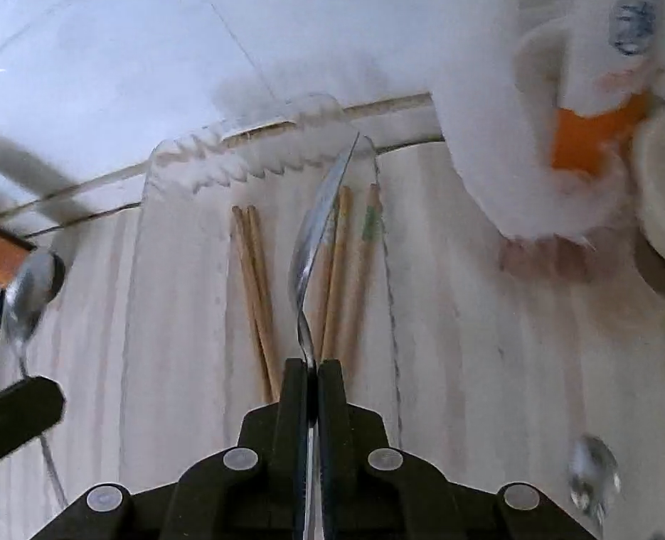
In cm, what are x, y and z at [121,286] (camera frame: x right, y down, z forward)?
(-17.3, 1.5, 33.8)

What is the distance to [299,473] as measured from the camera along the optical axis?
7.8 centimetres

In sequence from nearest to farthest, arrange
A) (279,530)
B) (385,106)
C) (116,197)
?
(279,530)
(385,106)
(116,197)

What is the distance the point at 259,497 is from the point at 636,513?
215 mm

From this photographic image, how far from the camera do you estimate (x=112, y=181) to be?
1.066 feet

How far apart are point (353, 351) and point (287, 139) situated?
0.464 feet

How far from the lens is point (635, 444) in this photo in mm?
180

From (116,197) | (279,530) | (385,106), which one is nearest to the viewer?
(279,530)

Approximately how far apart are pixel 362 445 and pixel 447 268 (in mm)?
179

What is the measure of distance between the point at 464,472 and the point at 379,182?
18.2 cm

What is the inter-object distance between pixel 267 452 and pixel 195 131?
0.808 ft

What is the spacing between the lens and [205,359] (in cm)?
28.5

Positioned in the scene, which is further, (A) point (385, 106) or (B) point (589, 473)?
(A) point (385, 106)

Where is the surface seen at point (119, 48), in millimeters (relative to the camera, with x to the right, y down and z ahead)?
(-120, -124, 208)

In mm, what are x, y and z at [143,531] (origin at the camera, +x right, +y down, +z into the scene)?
(-33, 47, 64)

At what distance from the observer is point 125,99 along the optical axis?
0.808ft

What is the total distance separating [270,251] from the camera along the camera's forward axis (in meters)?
0.29

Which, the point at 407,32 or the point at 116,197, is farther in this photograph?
the point at 116,197

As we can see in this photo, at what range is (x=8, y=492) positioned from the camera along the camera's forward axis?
31.2 centimetres

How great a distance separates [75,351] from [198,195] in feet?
0.57

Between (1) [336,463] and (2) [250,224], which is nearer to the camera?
(1) [336,463]

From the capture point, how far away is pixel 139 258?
0.34m

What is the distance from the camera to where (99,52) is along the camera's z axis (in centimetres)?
20.9
